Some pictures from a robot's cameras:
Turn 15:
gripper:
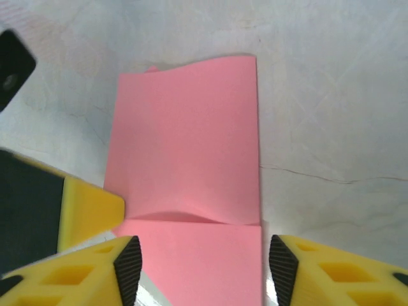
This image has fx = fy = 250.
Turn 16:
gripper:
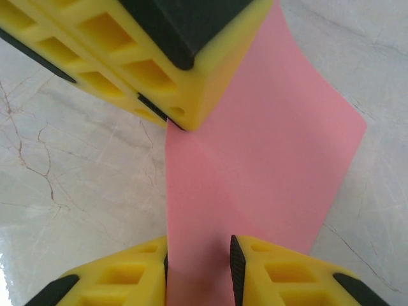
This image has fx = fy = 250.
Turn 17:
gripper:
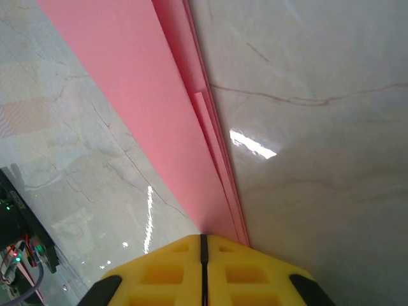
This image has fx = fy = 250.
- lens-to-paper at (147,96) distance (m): 0.09
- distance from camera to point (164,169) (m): 0.09
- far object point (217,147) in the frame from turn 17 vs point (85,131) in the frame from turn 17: point (85,131) in the frame from turn 17
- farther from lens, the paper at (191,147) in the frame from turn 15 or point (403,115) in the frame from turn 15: paper at (191,147) in the frame from turn 15
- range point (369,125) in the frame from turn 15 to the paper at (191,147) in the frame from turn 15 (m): 0.10
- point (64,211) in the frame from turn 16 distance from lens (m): 0.11
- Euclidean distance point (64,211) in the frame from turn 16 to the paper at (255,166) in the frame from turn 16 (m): 0.09
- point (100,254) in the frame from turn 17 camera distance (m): 0.20
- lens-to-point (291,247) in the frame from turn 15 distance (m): 0.08
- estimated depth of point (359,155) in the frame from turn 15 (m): 0.11
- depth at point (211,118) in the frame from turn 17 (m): 0.07
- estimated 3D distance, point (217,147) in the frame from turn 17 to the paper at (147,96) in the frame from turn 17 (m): 0.03
